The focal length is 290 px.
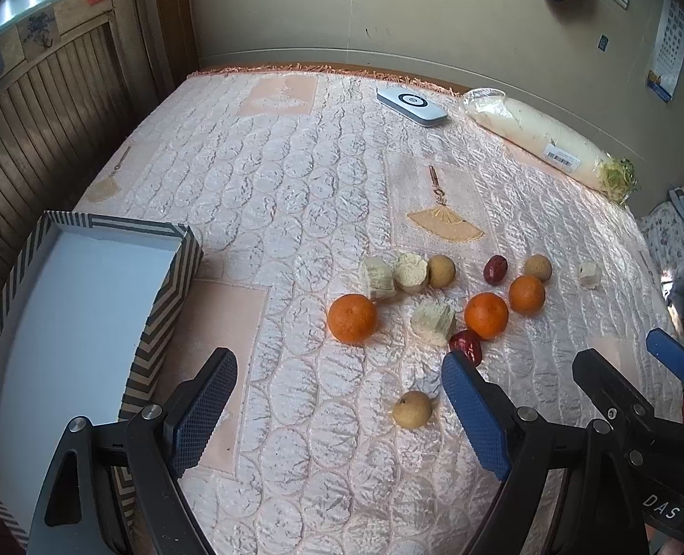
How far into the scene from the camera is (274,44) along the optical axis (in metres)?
0.51

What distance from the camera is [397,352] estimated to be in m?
0.19

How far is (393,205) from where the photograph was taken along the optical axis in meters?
0.26

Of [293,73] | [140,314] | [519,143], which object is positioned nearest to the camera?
[140,314]

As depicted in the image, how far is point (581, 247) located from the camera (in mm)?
263

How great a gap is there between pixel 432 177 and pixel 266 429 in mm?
277

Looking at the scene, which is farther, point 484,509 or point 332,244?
point 332,244

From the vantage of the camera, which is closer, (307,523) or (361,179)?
(307,523)

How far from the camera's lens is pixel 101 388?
5.97 inches

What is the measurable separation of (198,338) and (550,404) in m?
0.27

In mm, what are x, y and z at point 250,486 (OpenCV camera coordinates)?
(-56, 128, 139)

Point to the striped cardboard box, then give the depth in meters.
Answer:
(162,297), 0.162 meters

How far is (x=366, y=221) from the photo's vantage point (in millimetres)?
248

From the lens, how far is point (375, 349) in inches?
7.55

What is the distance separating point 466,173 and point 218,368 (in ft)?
1.04

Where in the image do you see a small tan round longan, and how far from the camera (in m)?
(411, 409), 0.155 m

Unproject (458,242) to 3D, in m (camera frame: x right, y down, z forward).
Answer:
(0.104, -0.031, 0.246)

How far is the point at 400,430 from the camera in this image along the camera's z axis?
0.544 feet

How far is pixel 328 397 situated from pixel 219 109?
1.278ft
